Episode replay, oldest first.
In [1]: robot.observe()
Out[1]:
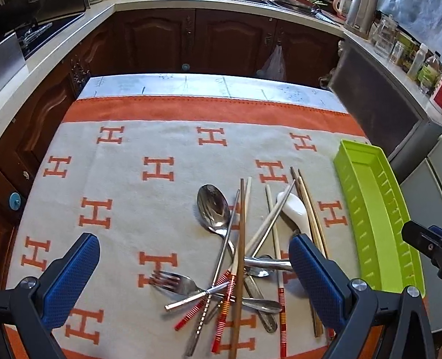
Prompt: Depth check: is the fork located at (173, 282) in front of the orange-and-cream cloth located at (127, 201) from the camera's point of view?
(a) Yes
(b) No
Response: a

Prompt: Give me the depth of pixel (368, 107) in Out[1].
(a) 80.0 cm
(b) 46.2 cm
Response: a

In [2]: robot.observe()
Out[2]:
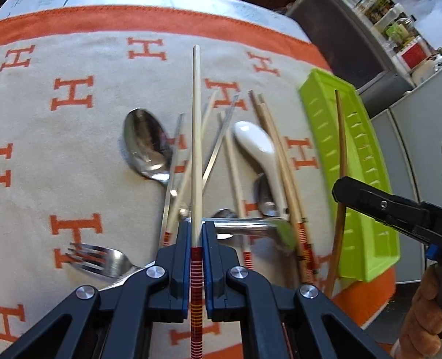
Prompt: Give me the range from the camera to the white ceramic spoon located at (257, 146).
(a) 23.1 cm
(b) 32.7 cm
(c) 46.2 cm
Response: a

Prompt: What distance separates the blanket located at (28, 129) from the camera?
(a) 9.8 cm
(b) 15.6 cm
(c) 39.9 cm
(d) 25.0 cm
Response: b

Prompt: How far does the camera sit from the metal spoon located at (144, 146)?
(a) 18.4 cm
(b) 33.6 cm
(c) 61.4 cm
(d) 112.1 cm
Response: a

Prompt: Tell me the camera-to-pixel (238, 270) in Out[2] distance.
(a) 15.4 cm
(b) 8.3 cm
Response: b

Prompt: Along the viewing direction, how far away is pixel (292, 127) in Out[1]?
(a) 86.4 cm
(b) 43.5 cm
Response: b

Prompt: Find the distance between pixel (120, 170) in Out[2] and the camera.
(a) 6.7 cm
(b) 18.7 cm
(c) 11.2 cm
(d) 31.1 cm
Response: b

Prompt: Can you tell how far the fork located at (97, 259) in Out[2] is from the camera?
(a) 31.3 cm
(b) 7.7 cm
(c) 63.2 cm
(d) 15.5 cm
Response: d

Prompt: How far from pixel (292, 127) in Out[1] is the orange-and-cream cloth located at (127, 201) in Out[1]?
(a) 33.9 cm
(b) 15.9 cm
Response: a

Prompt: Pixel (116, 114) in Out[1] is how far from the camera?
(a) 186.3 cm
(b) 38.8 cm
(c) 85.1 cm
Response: b

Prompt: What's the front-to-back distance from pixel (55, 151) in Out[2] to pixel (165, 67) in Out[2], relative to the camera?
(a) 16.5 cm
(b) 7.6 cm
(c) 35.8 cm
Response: b

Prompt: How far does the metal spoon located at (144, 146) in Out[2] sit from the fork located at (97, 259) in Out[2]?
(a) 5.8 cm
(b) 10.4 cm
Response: b

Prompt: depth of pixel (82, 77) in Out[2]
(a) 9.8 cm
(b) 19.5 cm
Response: b

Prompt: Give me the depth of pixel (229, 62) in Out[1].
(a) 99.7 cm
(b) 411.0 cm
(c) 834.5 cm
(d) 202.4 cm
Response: a

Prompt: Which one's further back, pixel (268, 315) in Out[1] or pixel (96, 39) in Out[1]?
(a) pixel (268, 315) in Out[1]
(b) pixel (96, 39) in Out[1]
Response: b

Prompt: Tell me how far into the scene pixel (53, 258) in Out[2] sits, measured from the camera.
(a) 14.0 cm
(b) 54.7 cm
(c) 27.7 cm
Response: a

